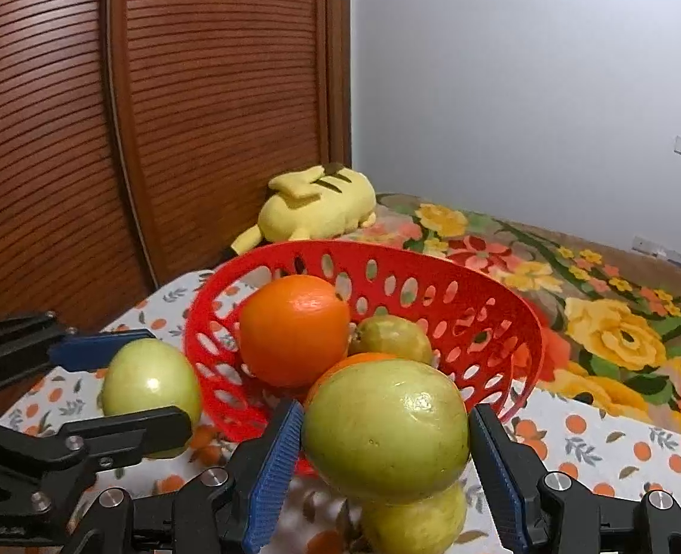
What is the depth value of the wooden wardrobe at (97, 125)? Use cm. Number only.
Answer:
63.3
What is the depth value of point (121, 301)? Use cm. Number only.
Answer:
81.0
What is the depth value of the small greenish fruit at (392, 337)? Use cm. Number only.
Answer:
28.0
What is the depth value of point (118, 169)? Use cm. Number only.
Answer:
71.7
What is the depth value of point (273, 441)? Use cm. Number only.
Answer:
9.2
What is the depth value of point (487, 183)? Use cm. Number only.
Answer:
193.4
